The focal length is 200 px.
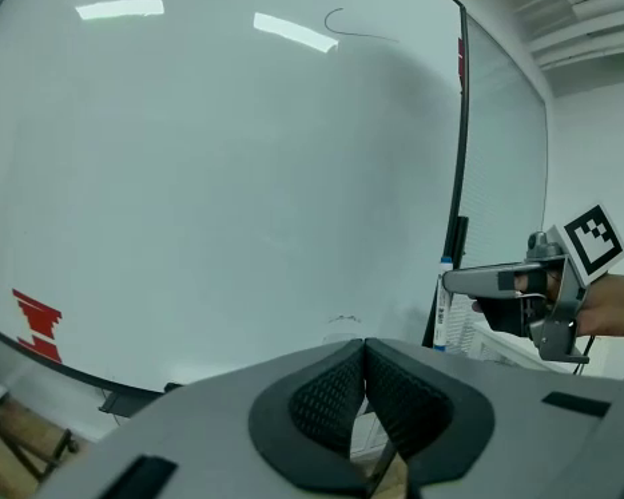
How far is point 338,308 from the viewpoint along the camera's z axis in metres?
0.263

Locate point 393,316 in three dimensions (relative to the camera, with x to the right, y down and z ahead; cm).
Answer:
(12.3, 10.6, 28.6)

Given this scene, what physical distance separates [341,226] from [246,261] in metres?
0.119

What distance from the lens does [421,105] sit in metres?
0.242

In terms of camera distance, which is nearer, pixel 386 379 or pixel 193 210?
pixel 386 379

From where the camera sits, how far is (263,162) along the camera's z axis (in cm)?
21.5

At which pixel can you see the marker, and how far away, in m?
(446, 301), 0.196 m

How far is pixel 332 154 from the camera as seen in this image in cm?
22.9

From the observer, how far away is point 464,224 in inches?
11.05

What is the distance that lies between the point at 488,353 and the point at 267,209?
1.157 m

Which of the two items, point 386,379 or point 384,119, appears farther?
point 384,119

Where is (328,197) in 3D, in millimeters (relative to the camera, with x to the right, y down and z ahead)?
(18, -63, 237)

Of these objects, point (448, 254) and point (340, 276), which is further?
point (448, 254)

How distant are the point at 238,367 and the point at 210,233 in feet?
0.562

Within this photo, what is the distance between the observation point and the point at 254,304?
23.8 centimetres

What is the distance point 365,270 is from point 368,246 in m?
0.033

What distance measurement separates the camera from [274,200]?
0.738 ft

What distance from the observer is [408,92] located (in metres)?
0.234
